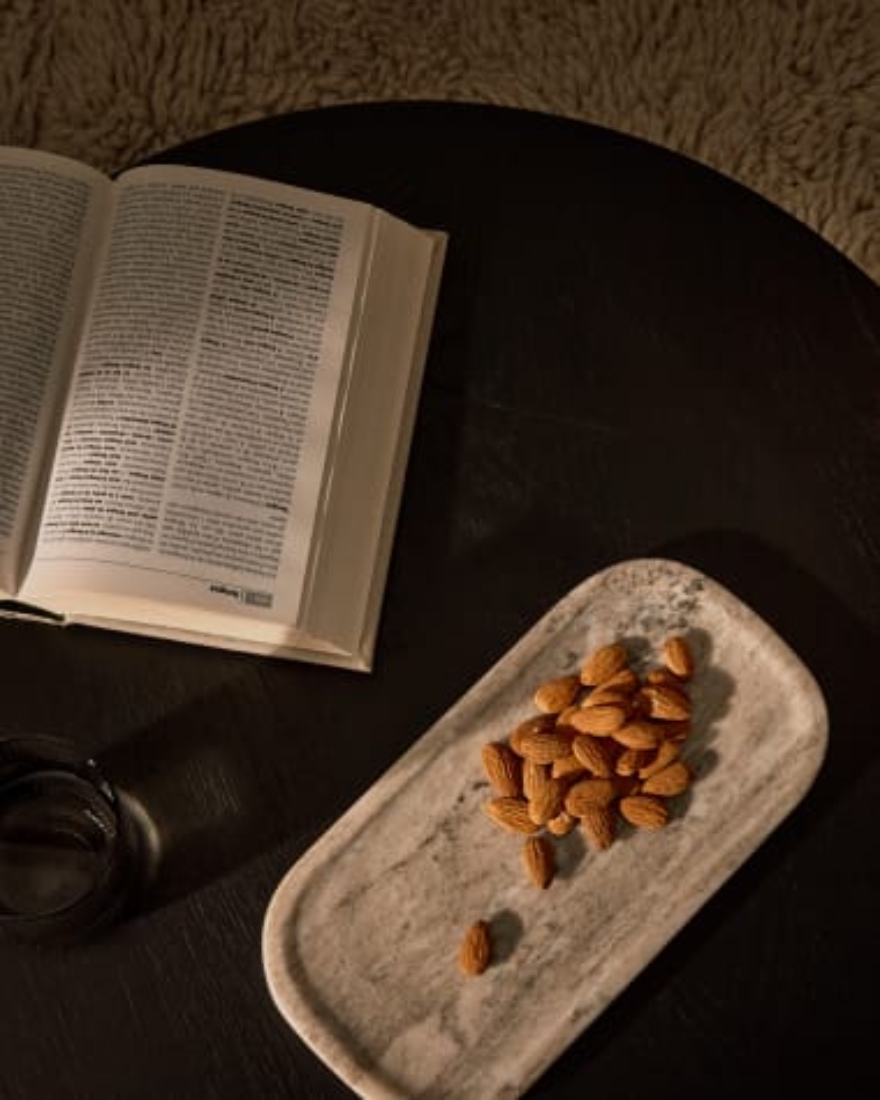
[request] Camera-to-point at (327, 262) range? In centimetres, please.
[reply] 104.9 centimeters.
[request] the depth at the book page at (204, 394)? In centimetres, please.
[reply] It's about 102.9 centimeters away.
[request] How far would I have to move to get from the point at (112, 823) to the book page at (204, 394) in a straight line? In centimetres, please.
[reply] Approximately 19.8 centimeters.
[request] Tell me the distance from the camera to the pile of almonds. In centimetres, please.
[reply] About 100.0 centimeters from the camera.
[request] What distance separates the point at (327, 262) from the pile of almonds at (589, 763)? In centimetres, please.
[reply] Looks like 25.9 centimeters.
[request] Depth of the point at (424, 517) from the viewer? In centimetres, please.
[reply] It's 105.4 centimeters away.
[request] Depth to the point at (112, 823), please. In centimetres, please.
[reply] About 97.7 centimeters from the camera.
